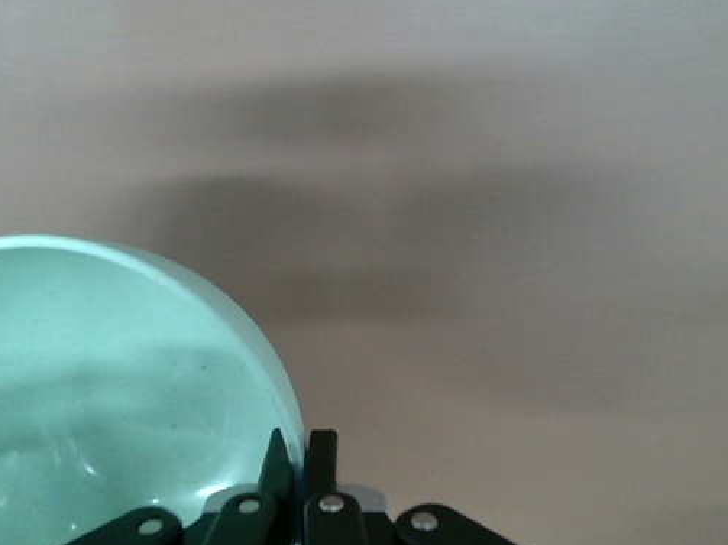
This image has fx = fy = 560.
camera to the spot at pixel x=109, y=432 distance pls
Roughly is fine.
Approximately 205 millimeters.
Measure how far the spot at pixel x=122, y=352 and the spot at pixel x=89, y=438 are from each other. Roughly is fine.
Looks like 37 millimeters.
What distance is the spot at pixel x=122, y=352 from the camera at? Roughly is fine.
197 millimeters or so.
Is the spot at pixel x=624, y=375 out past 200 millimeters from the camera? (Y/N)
Y.
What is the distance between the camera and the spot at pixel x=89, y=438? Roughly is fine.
The spot at pixel x=89, y=438 sits about 203 millimeters away.
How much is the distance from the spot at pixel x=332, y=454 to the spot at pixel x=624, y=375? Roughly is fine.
Looks like 216 millimeters.
